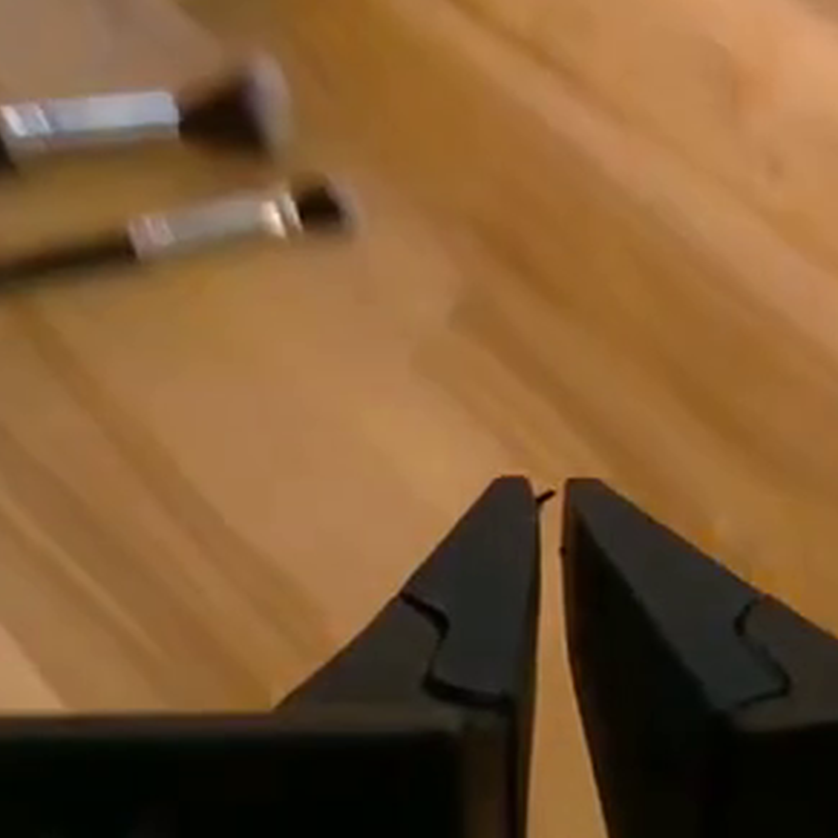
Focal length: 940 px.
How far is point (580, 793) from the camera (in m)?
0.177
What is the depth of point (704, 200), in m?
0.202
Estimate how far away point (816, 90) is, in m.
0.204
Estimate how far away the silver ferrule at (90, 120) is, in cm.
23.5
